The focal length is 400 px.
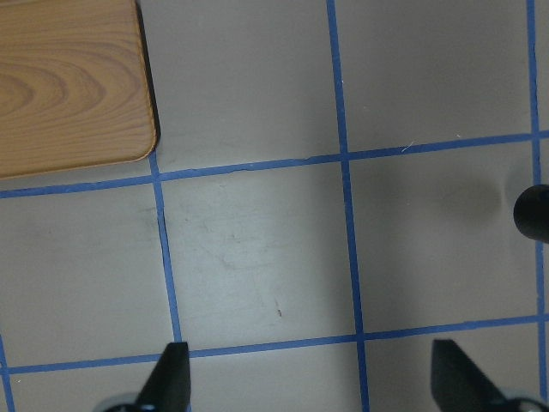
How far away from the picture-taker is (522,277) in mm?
517

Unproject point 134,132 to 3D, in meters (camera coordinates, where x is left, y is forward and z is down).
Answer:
(0.180, 0.496, -0.091)

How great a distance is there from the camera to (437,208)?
0.508 m

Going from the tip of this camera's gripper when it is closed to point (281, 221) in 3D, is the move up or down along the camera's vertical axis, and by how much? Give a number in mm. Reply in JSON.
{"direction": "up", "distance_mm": 38}

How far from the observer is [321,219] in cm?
51.0

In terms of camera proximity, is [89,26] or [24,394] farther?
[24,394]

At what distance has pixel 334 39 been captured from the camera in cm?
48.7

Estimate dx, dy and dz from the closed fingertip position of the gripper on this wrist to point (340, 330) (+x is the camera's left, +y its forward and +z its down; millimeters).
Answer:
(-70, 366, 108)

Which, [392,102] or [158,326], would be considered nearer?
[392,102]

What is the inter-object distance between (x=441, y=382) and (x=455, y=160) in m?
0.417

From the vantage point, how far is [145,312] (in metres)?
0.525

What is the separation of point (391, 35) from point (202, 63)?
0.768ft

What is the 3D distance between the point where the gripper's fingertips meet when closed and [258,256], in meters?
0.358

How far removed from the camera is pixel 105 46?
0.486 m

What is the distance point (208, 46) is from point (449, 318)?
466mm

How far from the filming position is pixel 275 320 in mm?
525

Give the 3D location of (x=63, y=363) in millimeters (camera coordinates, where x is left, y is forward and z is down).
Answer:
(291, 534, 214)

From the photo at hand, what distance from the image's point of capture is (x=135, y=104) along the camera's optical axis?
492mm

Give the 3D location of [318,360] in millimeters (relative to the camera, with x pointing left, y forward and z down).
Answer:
(-54, 530, 207)

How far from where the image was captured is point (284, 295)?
20.53 inches

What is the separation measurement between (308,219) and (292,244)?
0.125 ft

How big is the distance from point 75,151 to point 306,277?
0.334 metres

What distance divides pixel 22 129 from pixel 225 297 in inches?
13.11

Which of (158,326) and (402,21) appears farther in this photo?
(158,326)

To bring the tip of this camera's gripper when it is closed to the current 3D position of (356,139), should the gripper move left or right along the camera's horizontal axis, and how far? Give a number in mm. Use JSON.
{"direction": "right", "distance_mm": 86}
